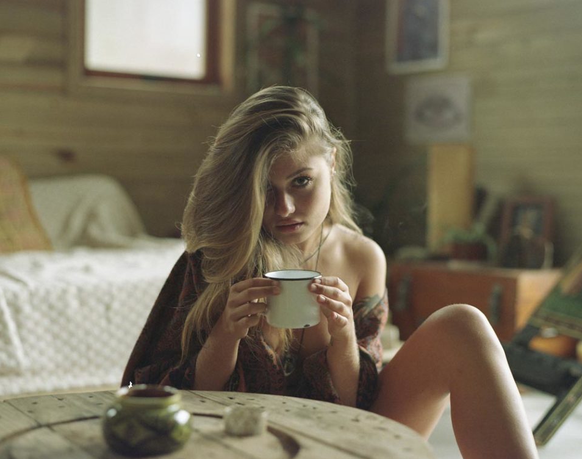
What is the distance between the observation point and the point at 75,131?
4.09 metres

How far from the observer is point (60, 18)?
3972 mm

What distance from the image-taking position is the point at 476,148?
13.5 ft

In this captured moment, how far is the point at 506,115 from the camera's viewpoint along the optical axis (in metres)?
3.98

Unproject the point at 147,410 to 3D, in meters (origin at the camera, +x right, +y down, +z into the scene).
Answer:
(-0.17, 0.21, 0.93)

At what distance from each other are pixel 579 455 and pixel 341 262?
129cm

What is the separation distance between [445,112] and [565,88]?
69cm

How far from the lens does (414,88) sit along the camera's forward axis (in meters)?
4.42

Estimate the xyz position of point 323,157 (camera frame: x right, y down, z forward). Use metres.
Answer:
(0.06, -0.13, 1.46)

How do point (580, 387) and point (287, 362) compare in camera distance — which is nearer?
point (287, 362)

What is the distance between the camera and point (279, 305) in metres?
1.16

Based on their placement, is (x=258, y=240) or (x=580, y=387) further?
(x=580, y=387)

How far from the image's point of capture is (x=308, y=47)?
183 inches

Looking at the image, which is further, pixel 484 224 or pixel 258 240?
pixel 484 224

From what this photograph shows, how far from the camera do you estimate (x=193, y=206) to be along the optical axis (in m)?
1.45

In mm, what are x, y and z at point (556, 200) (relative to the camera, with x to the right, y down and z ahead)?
(1252, -137, 3773)

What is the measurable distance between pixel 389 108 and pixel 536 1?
3.48ft

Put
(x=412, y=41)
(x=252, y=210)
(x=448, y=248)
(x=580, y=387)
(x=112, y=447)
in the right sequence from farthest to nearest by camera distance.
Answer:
(x=412, y=41)
(x=448, y=248)
(x=580, y=387)
(x=252, y=210)
(x=112, y=447)

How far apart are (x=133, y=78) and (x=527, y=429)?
340cm

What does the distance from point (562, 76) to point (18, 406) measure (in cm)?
323

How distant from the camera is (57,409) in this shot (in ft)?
3.69

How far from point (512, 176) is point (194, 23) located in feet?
6.14

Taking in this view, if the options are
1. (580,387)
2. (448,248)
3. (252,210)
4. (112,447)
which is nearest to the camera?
(112,447)
